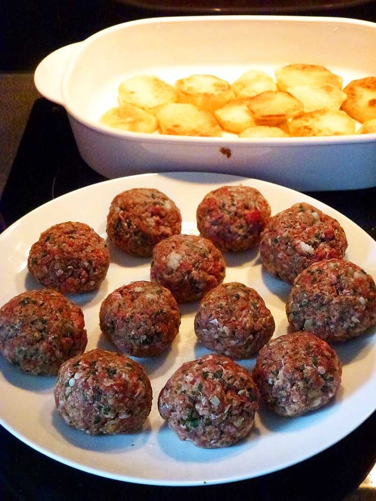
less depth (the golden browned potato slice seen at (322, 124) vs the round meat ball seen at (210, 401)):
the round meat ball
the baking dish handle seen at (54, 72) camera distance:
66.6 cm
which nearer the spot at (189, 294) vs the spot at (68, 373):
the spot at (68, 373)
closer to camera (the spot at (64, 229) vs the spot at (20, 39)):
the spot at (64, 229)
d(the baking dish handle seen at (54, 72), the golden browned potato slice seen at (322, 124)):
20.8 cm
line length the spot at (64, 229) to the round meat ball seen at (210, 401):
16.1 cm
